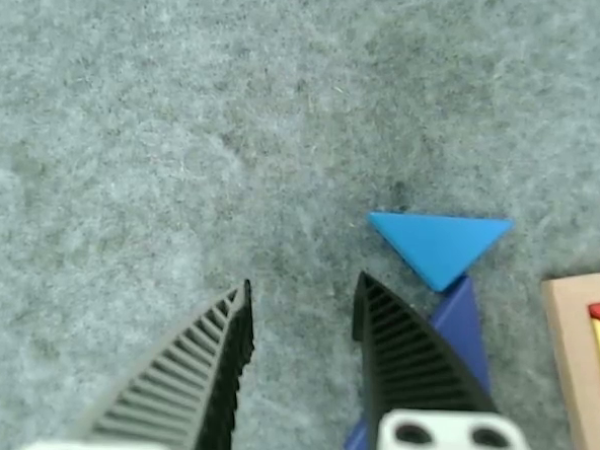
Q1. Checking: how far is the spot at pixel (434, 383) from my camera right now?
A1. approx. 8.7 cm

Q2. Is it more than 30 cm from the camera to the spot at pixel (303, 153)? Yes or no?
A2. no

Q3. Report the depth value at the spot at pixel (290, 36).
A3. approx. 17.1 cm

